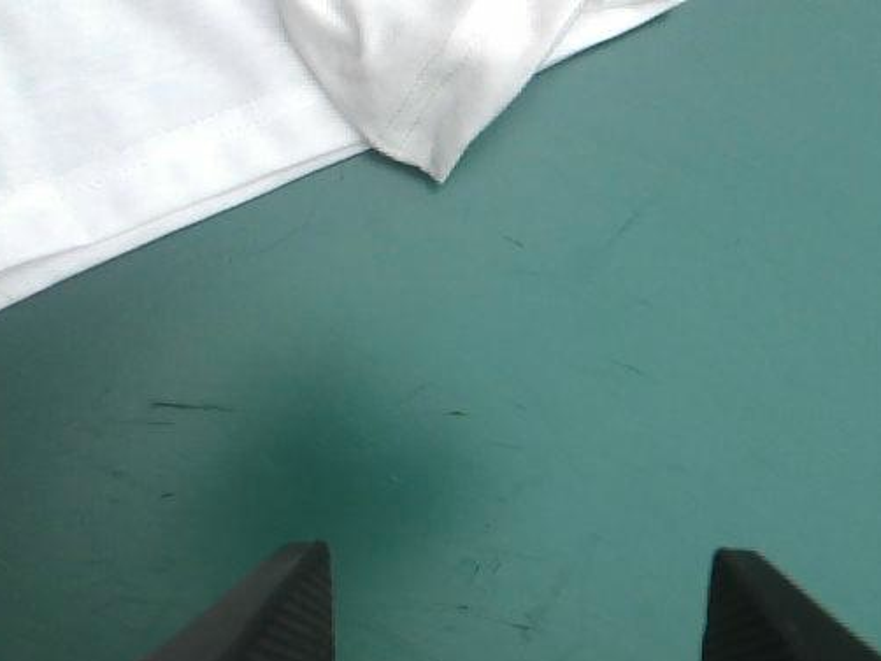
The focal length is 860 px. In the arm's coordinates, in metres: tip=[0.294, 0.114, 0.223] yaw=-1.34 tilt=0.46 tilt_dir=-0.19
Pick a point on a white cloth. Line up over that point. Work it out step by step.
White cloth: pixel (116, 121)
Going straight down, the gripper lands at: (420, 509)
Error right in the image ≈ -0.088 m
Error up in the image ≈ 0.107 m
Image right, in the arm's axes = (cos(yaw), sin(yaw)) = (cos(-1.34), sin(-1.34)) = (0.229, -0.973)
Image up, in the arm's axes = (-sin(yaw), cos(yaw)) = (0.973, 0.229)
Move = error right × image right + error up × image up = -0.088 × (0.229, -0.973) + 0.107 × (0.973, 0.229) = (0.084, 0.110) m
Goal = tip + move = (0.294, 0.114) + (0.084, 0.110) = (0.378, 0.224) m
Length of the move = √(0.084² + 0.110²) = 0.138 m
Lined up before the move (within 0.02 m)? 0.138 ≥ 0.02, so no
